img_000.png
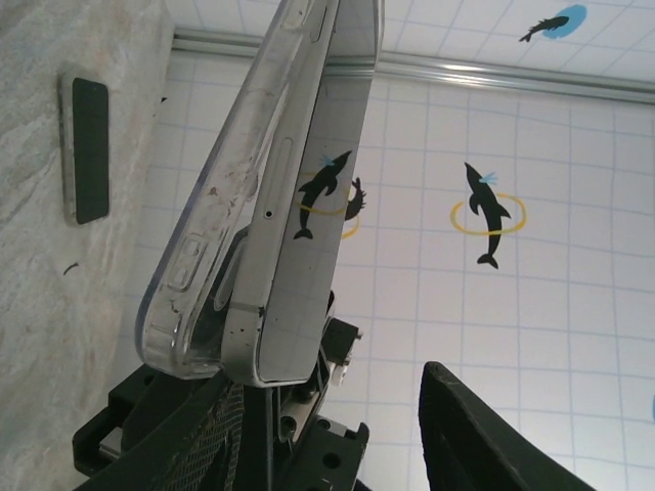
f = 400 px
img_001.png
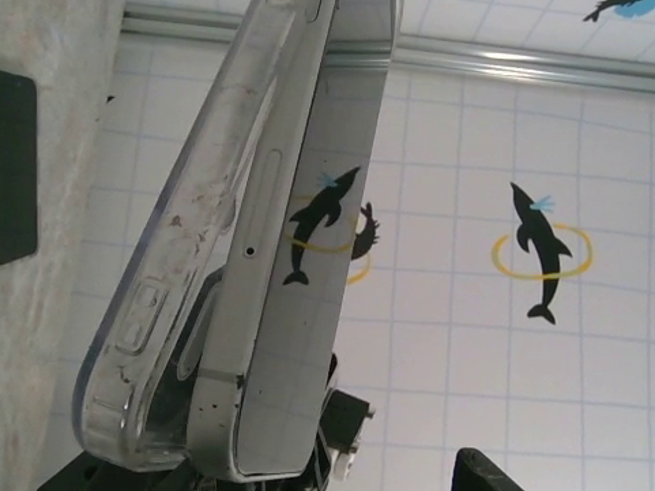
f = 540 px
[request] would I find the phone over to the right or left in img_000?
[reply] Left
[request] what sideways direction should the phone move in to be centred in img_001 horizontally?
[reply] Right
